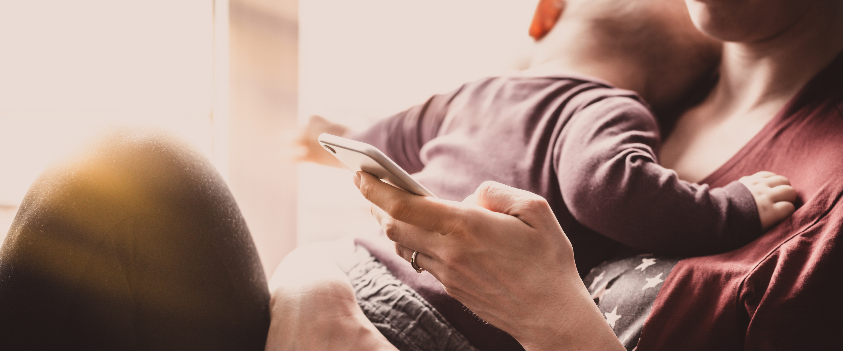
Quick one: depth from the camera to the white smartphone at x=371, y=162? 45.4 centimeters.
